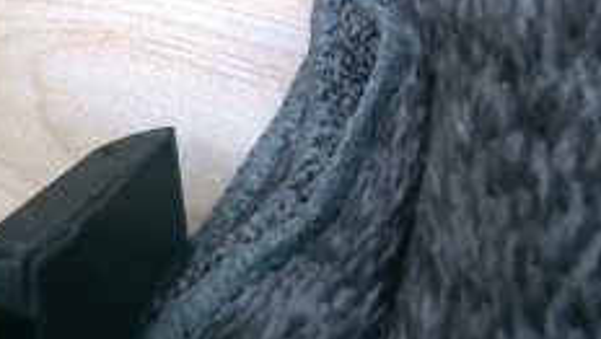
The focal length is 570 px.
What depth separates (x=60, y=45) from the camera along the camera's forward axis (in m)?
0.124

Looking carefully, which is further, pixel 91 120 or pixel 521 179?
pixel 91 120

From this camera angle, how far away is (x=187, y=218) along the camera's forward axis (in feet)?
0.314

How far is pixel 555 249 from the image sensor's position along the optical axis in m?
0.054

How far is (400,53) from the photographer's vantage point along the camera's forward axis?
0.246ft

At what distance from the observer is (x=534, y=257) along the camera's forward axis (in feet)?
0.178

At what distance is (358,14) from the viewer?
81mm

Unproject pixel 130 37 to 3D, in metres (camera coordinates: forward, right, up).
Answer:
(0.122, -0.035, 0.028)

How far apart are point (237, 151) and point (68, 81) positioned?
3.9 cm

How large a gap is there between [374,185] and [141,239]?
3.2 cm

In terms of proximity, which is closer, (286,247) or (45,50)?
(286,247)

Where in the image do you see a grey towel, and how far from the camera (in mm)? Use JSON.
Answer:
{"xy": [563, 65], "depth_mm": 55}

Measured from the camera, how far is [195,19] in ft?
0.401

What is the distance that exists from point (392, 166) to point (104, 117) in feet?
0.217

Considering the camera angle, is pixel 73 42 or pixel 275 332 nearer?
pixel 275 332

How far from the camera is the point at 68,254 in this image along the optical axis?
0.066 m

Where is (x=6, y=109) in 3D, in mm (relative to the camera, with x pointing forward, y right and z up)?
(119, -57, 12)
